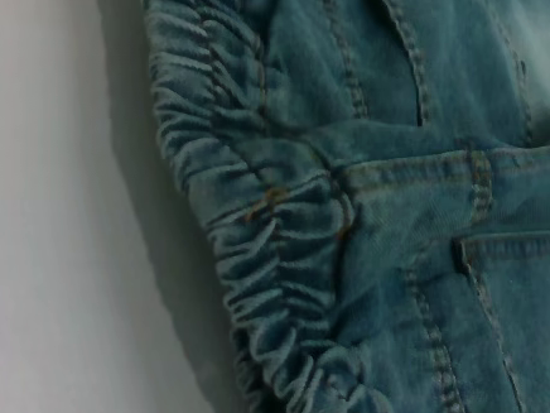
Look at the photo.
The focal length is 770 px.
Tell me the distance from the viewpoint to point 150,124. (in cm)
21.0 cm.
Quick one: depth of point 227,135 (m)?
0.201 m.
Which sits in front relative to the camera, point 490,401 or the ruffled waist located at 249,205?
The ruffled waist located at 249,205.
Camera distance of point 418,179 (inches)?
8.8 in.
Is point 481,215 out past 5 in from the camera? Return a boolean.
True
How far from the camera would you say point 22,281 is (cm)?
17.0 cm.
